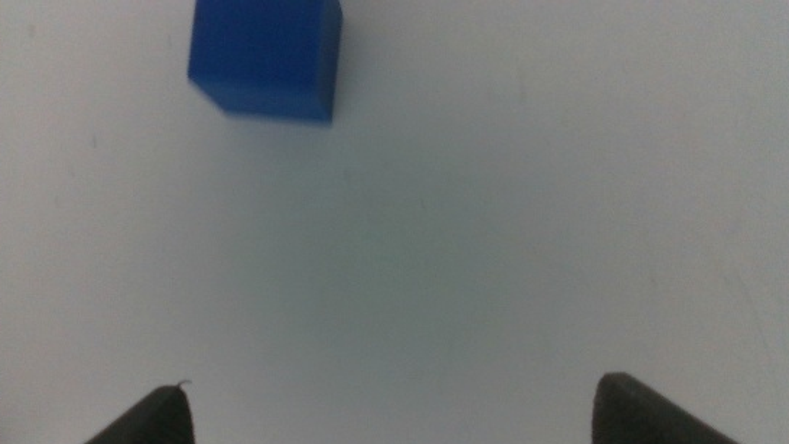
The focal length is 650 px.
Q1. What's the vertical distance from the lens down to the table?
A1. about 29.6 centimeters

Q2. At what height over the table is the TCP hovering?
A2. about 17.9 centimeters

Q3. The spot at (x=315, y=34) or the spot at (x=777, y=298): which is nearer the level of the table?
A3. the spot at (x=777, y=298)

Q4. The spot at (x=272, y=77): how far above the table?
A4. about 5.3 centimeters

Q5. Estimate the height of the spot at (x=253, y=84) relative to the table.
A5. about 5.1 centimeters

